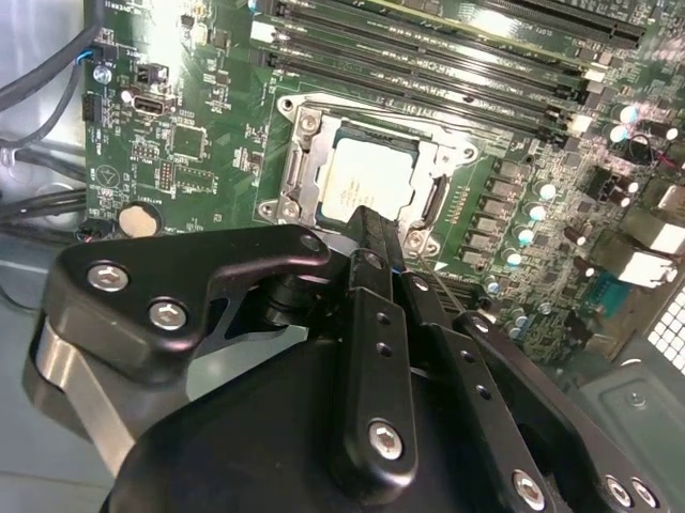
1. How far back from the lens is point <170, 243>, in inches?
About 3.4 in.
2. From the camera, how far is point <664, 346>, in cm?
About 21.5 cm.
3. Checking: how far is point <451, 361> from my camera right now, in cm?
About 9.0 cm.
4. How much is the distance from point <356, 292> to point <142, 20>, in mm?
About 175 mm.
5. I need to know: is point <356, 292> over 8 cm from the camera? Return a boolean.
True
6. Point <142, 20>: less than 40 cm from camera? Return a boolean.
True
